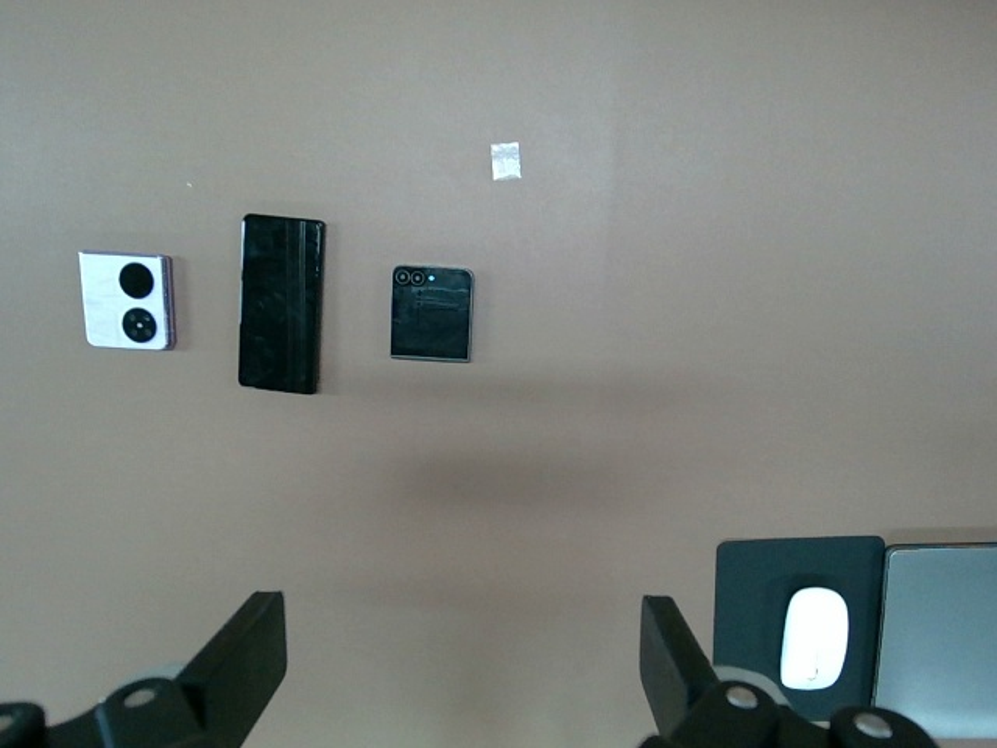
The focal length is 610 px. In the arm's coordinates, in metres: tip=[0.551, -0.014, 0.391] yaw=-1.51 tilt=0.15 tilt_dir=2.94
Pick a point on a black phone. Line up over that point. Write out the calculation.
Black phone: at (430, 296)
Where the gripper would land: (508, 349)
Offset right in the picture ≈ -0.068 m
Offset up in the picture ≈ 0.050 m
Picture right, in the arm's axes = (cos(yaw), sin(yaw)) = (cos(-1.51), sin(-1.51)) = (0.061, -0.998)
Picture up, in the arm's axes = (-sin(yaw), cos(yaw)) = (0.998, 0.061)
Move = offset right · picture right + offset up · picture up = -0.068 · (0.061, -0.998) + 0.050 · (0.998, 0.061) = (0.046, 0.071) m
New position = tip + move = (0.551, -0.014) + (0.046, 0.071) = (0.597, 0.057) m
Length of the move = √(0.046² + 0.071²) = 0.085 m
Lined up already (within 0.02 m)? 0.085 ≥ 0.02, so no
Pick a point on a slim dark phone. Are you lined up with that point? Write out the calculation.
Slim dark phone: at (282, 248)
Where the gripper would land: (508, 349)
Offset right in the picture ≈ -0.196 m
Offset up in the picture ≈ 0.095 m
Picture right, in the arm's axes = (cos(yaw), sin(yaw)) = (cos(-1.51), sin(-1.51)) = (0.061, -0.998)
Picture up, in the arm's axes = (-sin(yaw), cos(yaw)) = (0.998, 0.061)
Move = offset right · picture right + offset up · picture up = -0.196 · (0.061, -0.998) + 0.095 · (0.998, 0.061) = (0.083, 0.201) m
New position = tip + move = (0.551, -0.014) + (0.083, 0.201) = (0.634, 0.187) m
Length of the move = √(0.083² + 0.201²) = 0.217 m
Lined up (within 0.02 m)? 0.217 ≥ 0.02, so no
